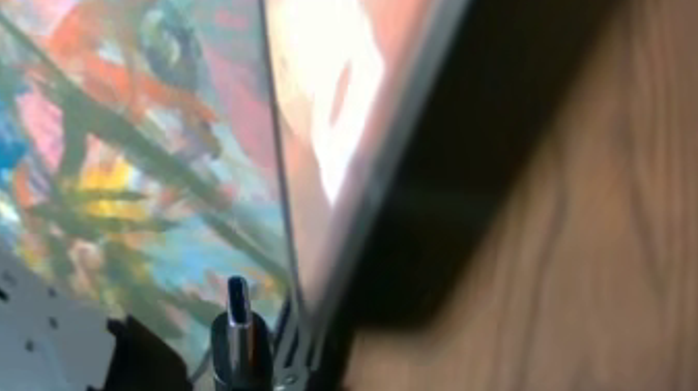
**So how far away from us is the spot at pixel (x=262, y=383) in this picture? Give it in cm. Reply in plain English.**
8.5 cm or so.

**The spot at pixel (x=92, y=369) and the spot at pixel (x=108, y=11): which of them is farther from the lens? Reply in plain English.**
The spot at pixel (x=108, y=11) is more distant.

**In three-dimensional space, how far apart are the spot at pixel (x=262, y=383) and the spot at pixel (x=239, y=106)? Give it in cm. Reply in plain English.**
~90.4 cm

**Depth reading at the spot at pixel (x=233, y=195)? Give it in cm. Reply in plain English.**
Around 111.2 cm.

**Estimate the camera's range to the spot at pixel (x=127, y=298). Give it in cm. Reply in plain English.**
Close to 147.1 cm.

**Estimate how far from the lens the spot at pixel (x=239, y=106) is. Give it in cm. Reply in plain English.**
It's roughly 96.4 cm from the lens.

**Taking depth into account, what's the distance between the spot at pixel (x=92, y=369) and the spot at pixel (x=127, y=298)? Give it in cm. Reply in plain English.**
Looks like 123.7 cm.

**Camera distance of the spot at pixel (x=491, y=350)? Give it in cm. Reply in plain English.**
Roughly 40.2 cm from the viewpoint.

